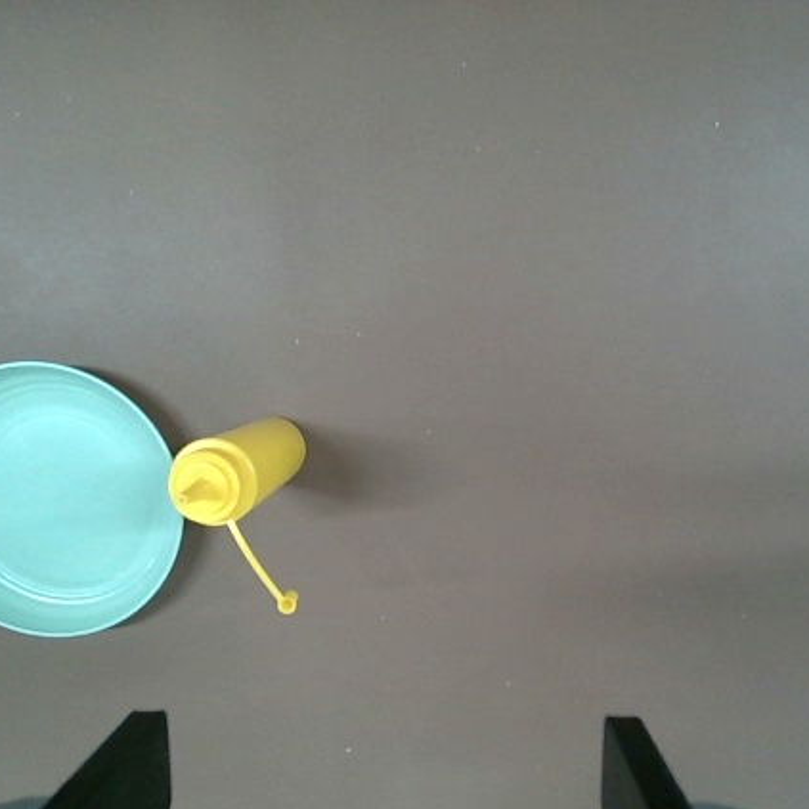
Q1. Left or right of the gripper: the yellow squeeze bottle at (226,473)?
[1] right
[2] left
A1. 2

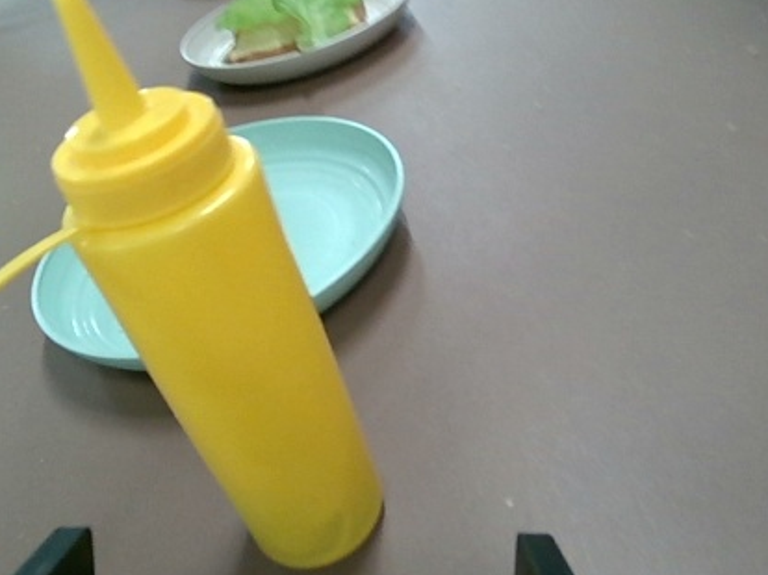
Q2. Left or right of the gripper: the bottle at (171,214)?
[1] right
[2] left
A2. 2

